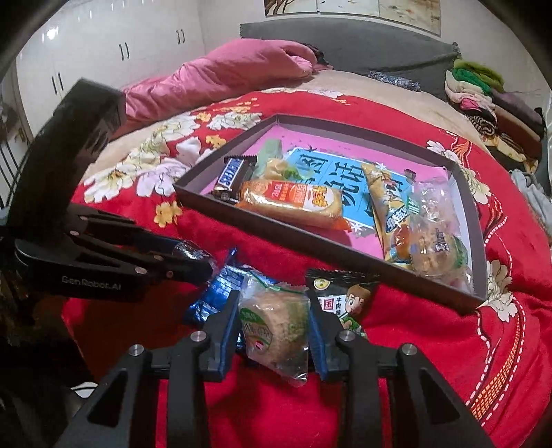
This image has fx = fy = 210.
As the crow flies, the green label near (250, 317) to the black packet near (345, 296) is 5.9 cm.
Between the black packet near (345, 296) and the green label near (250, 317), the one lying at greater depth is the black packet.
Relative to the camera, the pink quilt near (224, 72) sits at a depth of 55.0 cm.
